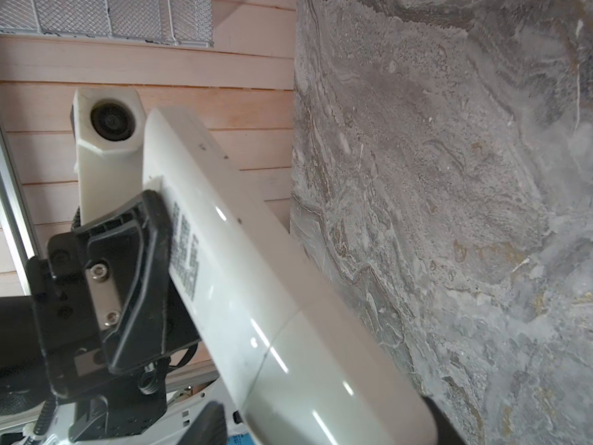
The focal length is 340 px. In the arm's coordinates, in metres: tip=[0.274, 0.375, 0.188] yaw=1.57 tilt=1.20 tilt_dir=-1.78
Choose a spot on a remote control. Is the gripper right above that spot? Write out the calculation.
Remote control: at (272, 297)
Spot straight below the gripper: (311, 419)
Gap right in the image ≈ 0.001 m
Gap up in the image ≈ 0.037 m
Image right, in the arm's axes = (cos(yaw), sin(yaw)) = (cos(1.57), sin(1.57)) = (0.001, 1.000)
Image up, in the arm's axes = (-sin(yaw), cos(yaw)) = (-1.000, 0.001)
Move = gap right × image right + gap up × image up = 0.001 × (0.001, 1.000) + 0.037 × (-1.000, 0.001) = (-0.037, 0.001) m
Target = tip + move = (0.274, 0.375) + (-0.037, 0.001) = (0.237, 0.376) m
Length of the move = √((-0.037)² + 0.001²) = 0.037 m
Lined up (within 0.02 m)? 0.037 ≥ 0.02, so no
